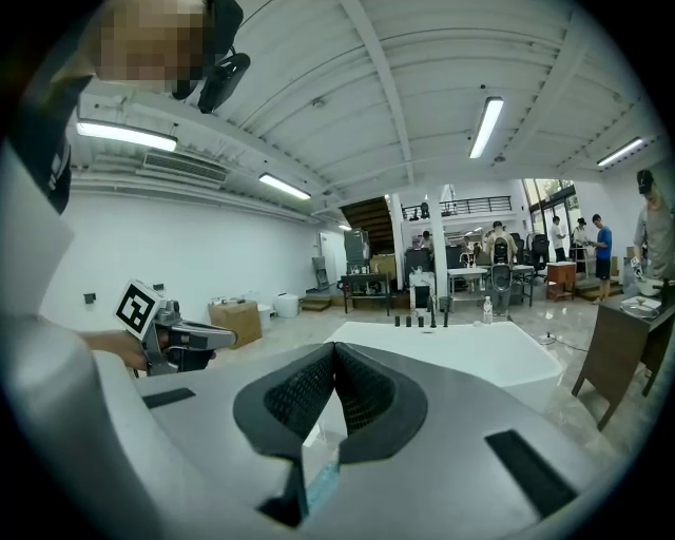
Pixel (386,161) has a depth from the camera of 8.2 ft.
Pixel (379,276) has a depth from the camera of 10.3 ft.
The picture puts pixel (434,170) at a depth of 8.8 ft.
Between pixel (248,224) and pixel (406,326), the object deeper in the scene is pixel (248,224).
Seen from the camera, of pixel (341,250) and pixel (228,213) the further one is pixel (341,250).
